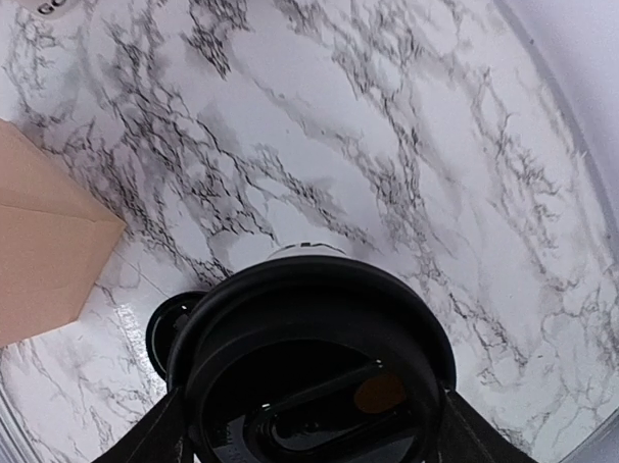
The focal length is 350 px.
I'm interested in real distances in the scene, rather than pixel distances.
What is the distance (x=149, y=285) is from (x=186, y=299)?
1.88 inches

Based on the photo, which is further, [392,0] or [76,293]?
[392,0]

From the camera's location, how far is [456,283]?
0.294 meters

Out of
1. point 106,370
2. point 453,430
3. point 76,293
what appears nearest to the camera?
point 453,430

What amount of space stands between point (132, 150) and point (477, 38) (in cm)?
36.4

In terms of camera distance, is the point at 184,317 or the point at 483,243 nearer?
the point at 184,317

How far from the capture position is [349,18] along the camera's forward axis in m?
0.300

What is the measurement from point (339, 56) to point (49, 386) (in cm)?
43.4

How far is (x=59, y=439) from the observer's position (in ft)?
0.866

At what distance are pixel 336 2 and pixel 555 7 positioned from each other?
0.803ft

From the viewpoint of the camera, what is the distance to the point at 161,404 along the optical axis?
0.248 feet

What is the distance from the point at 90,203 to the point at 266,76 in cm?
18.9

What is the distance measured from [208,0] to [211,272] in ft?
0.881

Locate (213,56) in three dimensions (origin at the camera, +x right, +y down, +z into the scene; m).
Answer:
(-0.088, -0.162, 0.291)

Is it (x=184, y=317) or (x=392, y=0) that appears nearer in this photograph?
(x=184, y=317)

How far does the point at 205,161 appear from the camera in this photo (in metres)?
0.286

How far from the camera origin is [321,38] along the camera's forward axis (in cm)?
29.7

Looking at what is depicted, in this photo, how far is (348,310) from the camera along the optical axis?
0.084 metres

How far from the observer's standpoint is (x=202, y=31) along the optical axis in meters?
0.291

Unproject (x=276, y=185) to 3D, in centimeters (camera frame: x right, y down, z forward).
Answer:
(-2.7, -3.8, 28.9)

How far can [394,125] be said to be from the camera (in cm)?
29.7

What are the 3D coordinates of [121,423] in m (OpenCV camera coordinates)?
(-0.180, 0.185, 0.270)

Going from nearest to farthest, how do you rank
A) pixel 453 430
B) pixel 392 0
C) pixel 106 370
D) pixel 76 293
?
pixel 453 430, pixel 76 293, pixel 106 370, pixel 392 0
